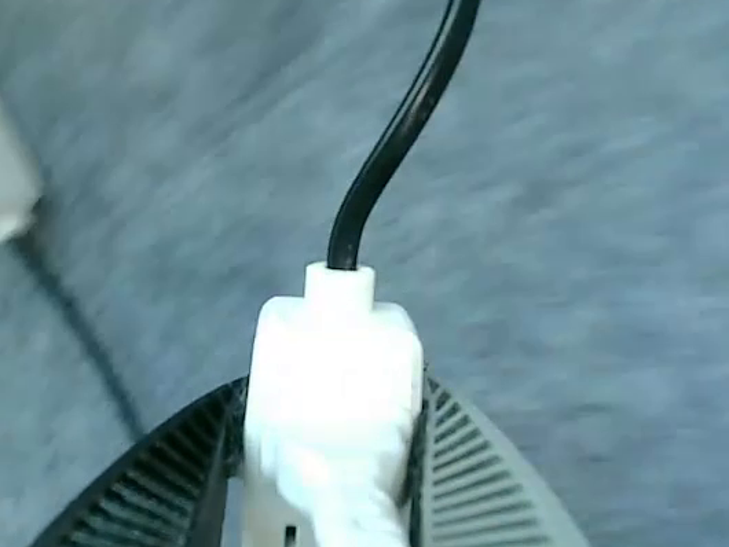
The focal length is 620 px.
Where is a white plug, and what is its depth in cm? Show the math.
Position in the image: (334, 385)
Opposite edges: (245, 425), (411, 433)
Apparent span = √((411 − 245)² + (433 − 425)²) = 166 px
Actual span ≈ 3.0 cm
Depth = focal length × actual span ÷ apparent span = 620 × 3.0 ÷ 166 = 11.2 cm
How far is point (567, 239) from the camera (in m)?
0.16
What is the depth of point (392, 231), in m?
0.18
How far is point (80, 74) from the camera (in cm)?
21.1
